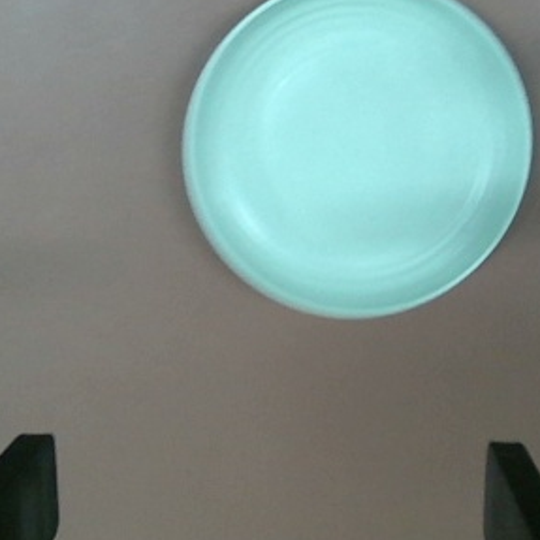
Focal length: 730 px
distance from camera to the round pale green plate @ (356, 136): 44 cm
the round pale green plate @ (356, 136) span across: 20 cm
